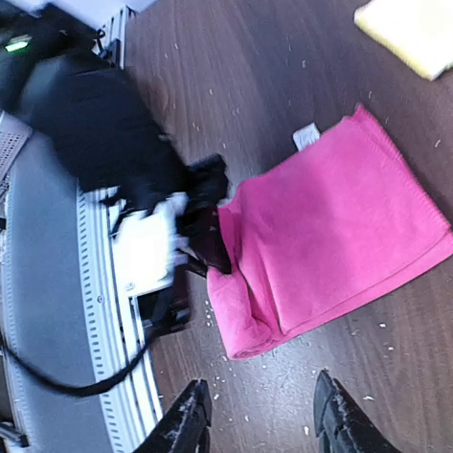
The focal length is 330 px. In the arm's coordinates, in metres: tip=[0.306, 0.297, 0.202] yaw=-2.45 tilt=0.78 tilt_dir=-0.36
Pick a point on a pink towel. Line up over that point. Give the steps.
Pink towel: at (334, 228)
Spot straight below the gripper: (360, 331)
Error right in the image ≈ -0.016 m
Error up in the image ≈ 0.091 m
Image right, in the arm's axes = (cos(yaw), sin(yaw)) = (cos(-2.45), sin(-2.45)) = (-0.770, -0.638)
Image up, in the arm's axes = (-sin(yaw), cos(yaw)) = (0.638, -0.770)
Move = error right × image right + error up × image up = -0.016 × (-0.770, -0.638) + 0.091 × (0.638, -0.770) = (0.070, -0.060) m
Goal = tip + move = (0.306, 0.297) + (0.070, -0.060) = (0.376, 0.237) m
Length of the move = √(0.070² + (-0.060)²) = 0.092 m
Already lined up (within 0.02 m)? 0.092 ≥ 0.02, so no
